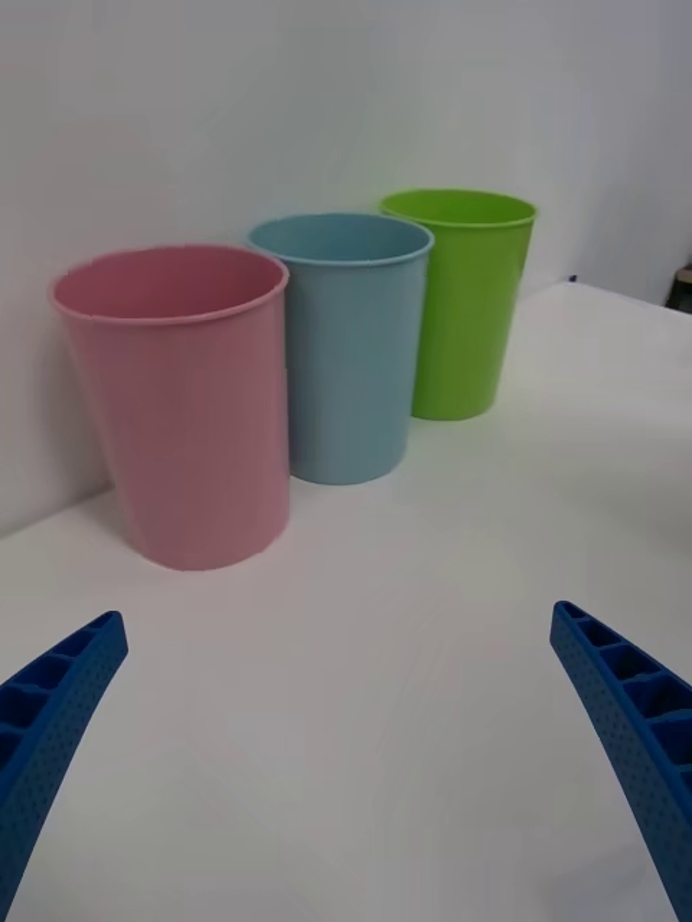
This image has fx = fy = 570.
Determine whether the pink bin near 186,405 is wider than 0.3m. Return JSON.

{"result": false}

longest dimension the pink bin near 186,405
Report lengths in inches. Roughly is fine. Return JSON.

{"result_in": 10}

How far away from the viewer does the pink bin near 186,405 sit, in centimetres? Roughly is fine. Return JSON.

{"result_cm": 38}

